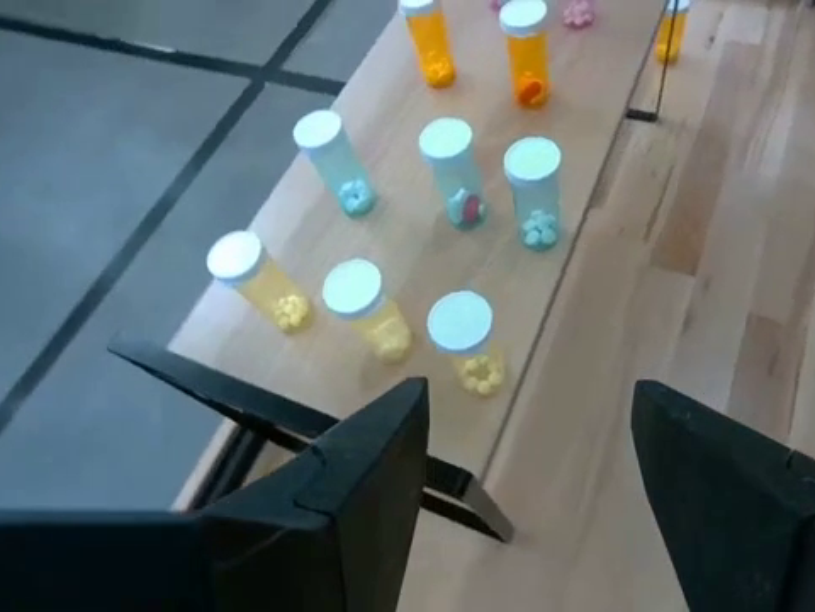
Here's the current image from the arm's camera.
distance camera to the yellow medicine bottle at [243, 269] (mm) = 250
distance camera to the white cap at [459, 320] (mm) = 221
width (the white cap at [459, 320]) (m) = 0.026
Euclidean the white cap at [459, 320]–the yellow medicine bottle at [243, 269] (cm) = 10.7
